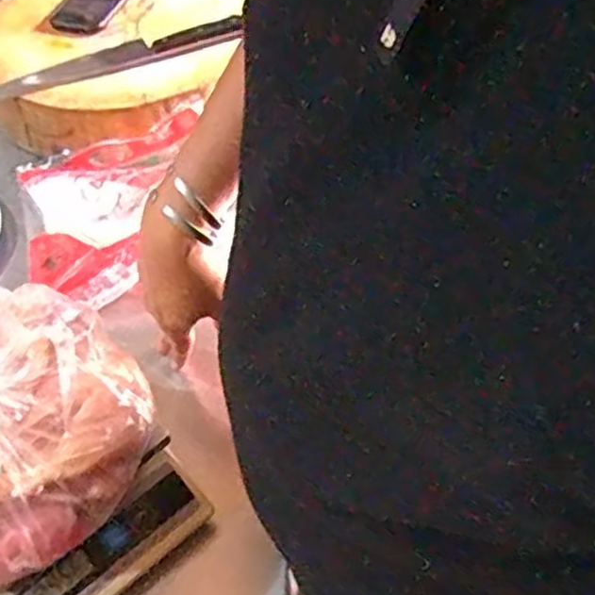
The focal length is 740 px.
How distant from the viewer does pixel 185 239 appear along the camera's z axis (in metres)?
0.536

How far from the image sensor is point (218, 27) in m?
0.892

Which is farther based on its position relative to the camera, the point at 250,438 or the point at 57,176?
the point at 57,176

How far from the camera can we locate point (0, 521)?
459 mm

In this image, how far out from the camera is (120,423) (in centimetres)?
49.3

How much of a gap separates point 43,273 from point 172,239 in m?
0.266

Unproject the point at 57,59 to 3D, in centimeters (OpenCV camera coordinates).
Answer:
(-29.6, -29.2, 90.5)

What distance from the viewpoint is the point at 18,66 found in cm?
91.3

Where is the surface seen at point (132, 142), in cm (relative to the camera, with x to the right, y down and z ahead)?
(-18.8, -17.4, 83.3)

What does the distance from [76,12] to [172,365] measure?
543mm

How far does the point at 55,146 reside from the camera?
855 millimetres

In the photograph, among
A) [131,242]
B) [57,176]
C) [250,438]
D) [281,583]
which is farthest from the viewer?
[57,176]

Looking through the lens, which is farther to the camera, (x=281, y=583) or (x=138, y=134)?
(x=138, y=134)

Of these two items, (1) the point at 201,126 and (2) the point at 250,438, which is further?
(1) the point at 201,126

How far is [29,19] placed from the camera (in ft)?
3.147

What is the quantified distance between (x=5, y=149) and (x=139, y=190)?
23.8cm

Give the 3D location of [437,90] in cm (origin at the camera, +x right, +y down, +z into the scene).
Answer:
(7.4, -11.1, 41.3)

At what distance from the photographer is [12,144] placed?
0.881m

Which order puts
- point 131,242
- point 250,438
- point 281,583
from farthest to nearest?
1. point 131,242
2. point 281,583
3. point 250,438

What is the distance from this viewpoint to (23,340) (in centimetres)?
48.3

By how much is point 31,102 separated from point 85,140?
0.255ft

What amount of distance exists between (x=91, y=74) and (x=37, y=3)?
0.208 meters

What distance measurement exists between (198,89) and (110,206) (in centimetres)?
18.5
